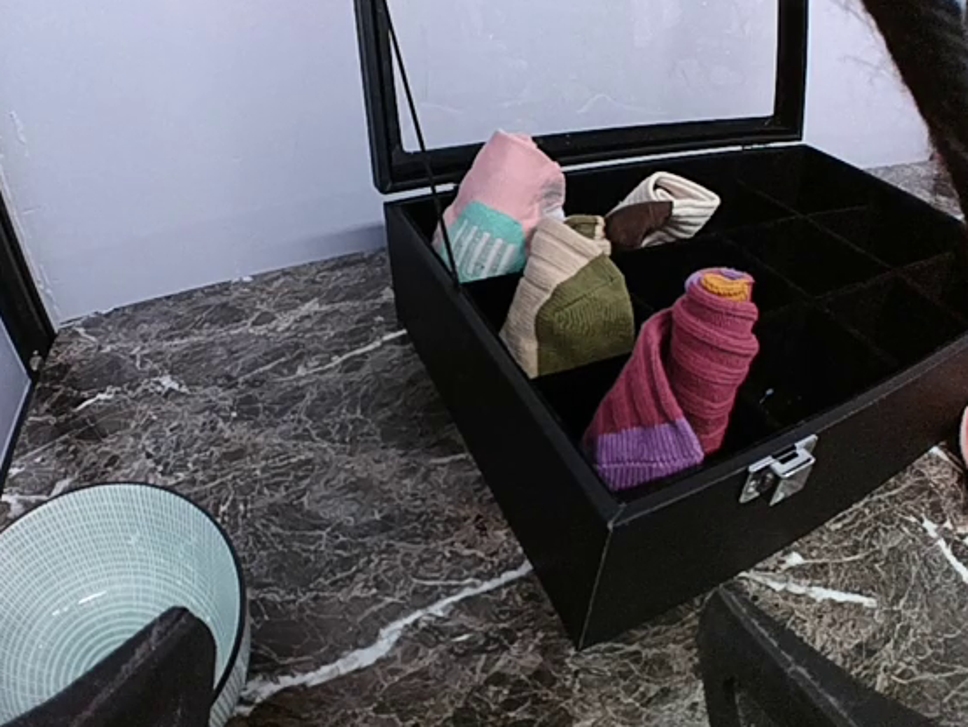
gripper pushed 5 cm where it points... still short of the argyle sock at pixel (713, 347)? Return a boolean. True
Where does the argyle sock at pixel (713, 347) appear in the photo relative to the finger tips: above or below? Above
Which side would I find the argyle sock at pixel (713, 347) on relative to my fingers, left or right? Right
